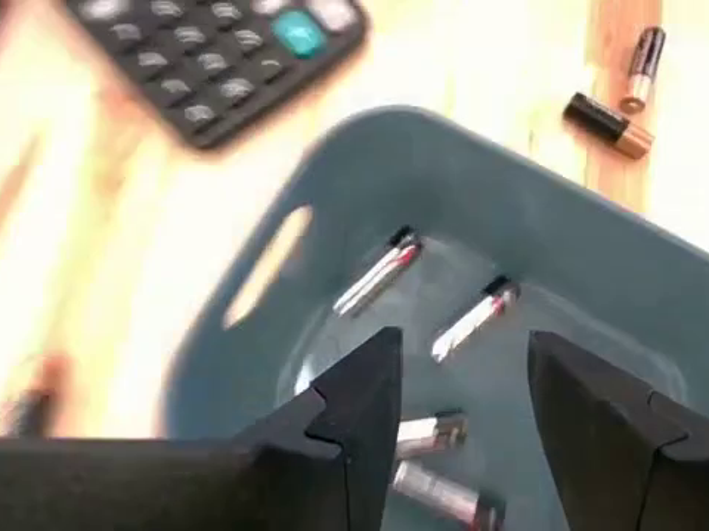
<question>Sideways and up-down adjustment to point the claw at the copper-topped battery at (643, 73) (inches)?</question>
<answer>Right: 4.3 inches, then up: 2.7 inches.</answer>
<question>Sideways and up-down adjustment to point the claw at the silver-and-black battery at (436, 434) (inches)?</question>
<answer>Left: 0.2 inches, then down: 3.2 inches.</answer>
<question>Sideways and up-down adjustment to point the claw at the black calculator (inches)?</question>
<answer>Left: 4.4 inches, then up: 2.9 inches.</answer>
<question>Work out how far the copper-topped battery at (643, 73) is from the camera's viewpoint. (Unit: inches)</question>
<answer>10.2 inches.</answer>
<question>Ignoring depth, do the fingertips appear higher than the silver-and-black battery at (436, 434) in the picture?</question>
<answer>Yes.</answer>
